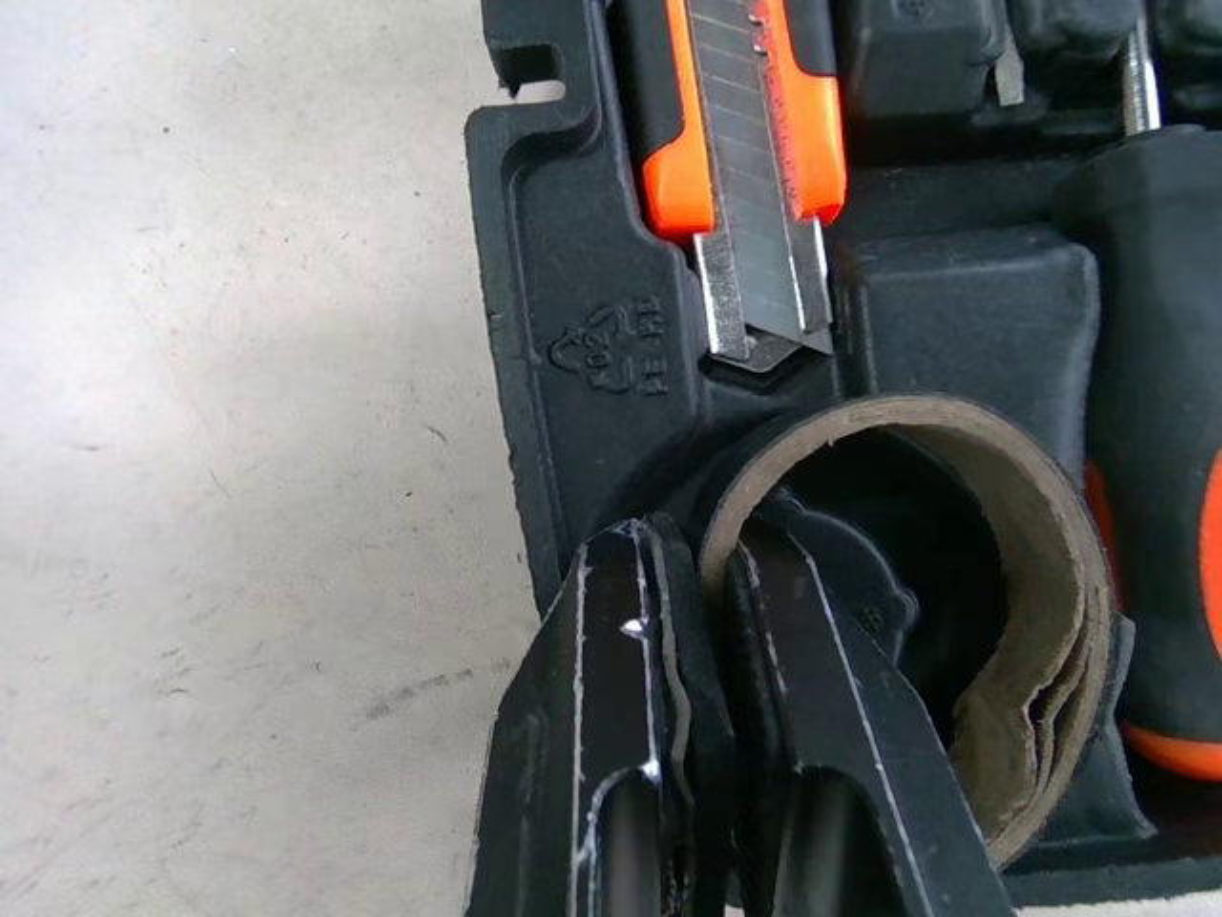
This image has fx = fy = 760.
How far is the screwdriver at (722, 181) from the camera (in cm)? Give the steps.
True size ≈ 2.8 cm
Opposite edges: (641, 190), (845, 170)
Size in the image = √((845 − 641)² + (190 − 170)²) = 205 px
Depth = focal length × true size / size in the image = 760 × 2.8 / 205 = 10.4 cm
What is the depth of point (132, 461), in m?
0.12
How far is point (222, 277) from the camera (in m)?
0.12
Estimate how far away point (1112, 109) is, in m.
0.11
